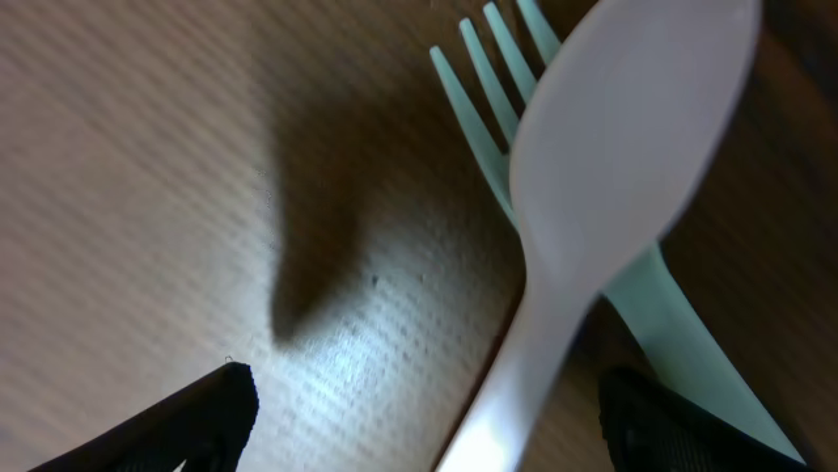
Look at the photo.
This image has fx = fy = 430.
If someone looks at a mirrored copy of this photo, which side, left or right, should they search for the white utensil at (626, 113)?
=> left
A scan reads the image's pixels row by row starting from the top. Which does it reach first, the white fork at (694, 367) or the white utensil at (626, 113)?
=> the white utensil
